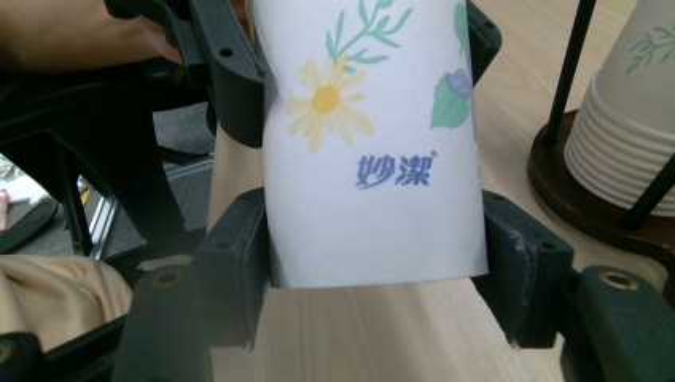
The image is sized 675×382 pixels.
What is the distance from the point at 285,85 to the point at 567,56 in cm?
17.1

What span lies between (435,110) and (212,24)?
0.157ft

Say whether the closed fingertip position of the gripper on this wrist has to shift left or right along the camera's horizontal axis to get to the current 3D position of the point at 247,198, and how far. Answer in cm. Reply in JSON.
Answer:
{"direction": "left", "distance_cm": 3.1}

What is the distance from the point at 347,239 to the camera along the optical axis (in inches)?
2.54

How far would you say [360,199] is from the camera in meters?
0.064

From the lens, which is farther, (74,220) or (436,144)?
(74,220)

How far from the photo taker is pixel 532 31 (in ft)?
1.048

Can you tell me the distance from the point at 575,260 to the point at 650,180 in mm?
48

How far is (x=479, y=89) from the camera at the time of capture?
0.905 feet

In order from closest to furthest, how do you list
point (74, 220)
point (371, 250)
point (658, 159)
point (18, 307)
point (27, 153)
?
1. point (371, 250)
2. point (658, 159)
3. point (18, 307)
4. point (27, 153)
5. point (74, 220)

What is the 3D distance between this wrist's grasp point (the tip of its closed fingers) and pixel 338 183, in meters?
0.049

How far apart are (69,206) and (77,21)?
105.1 centimetres

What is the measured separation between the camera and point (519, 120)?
244mm

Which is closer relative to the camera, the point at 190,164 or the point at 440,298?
the point at 440,298

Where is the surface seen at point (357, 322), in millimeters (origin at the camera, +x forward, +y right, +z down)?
(171, 10, 65)

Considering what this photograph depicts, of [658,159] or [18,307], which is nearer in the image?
[658,159]

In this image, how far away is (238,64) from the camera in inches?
2.52

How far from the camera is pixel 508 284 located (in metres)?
0.072

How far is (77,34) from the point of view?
0.915ft

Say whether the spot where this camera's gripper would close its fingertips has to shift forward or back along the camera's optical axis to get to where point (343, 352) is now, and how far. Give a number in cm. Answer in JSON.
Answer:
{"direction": "forward", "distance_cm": 5.0}

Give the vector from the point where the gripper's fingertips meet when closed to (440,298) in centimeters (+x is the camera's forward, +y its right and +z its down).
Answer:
(5.8, 4.2, 4.7)

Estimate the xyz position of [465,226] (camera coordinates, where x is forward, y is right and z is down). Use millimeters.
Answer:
(69, 26, 7)

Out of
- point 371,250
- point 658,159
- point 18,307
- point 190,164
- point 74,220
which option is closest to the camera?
point 371,250

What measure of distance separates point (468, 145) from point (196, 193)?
1.274m

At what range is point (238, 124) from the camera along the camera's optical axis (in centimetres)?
7.4

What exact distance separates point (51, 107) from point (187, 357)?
0.365 metres

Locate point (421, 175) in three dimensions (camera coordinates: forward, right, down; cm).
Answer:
(6.5, 1.6, -0.3)
